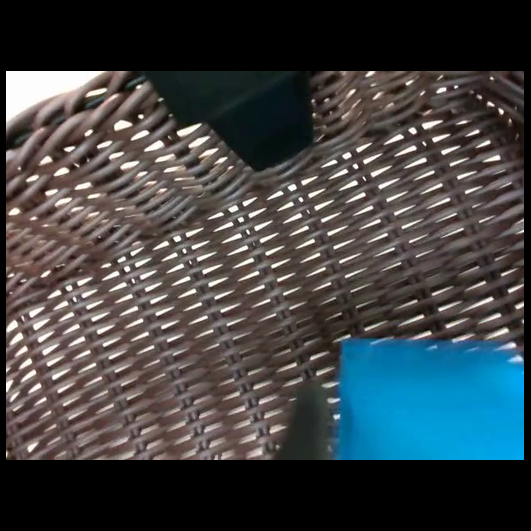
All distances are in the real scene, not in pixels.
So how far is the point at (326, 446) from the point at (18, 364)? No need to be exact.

162 millimetres.

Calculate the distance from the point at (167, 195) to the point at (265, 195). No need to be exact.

39 millimetres.

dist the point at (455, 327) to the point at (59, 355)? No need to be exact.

157 millimetres.

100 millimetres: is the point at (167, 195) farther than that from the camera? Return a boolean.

True

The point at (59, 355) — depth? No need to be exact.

204 millimetres.

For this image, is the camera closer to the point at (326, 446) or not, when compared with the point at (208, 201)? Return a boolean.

True

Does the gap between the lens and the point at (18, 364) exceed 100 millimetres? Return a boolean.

True

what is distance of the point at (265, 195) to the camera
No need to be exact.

198 millimetres.

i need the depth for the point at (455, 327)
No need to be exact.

185 millimetres.

